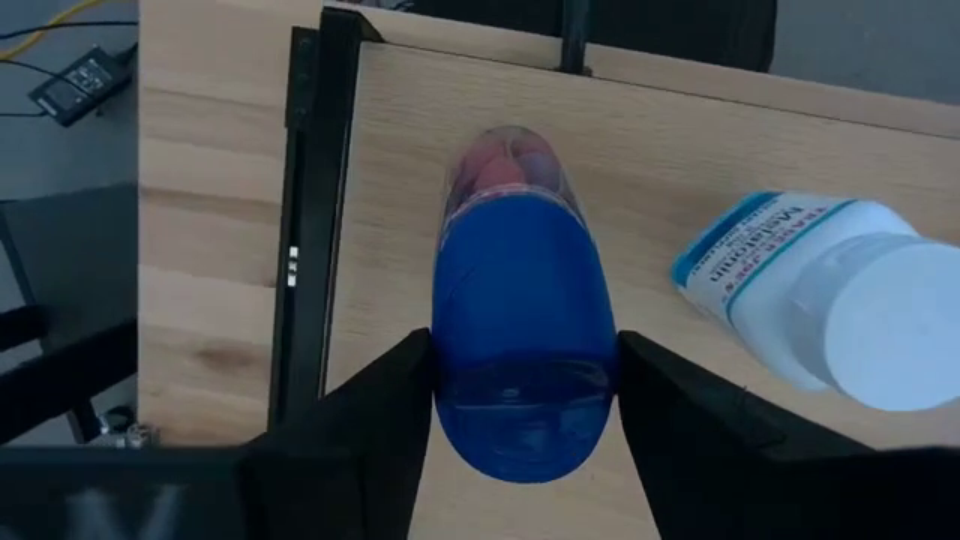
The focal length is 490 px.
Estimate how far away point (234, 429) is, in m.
0.376
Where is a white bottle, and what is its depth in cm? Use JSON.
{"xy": [812, 270], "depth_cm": 11.8}
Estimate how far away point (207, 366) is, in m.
0.370
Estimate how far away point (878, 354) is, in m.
0.106
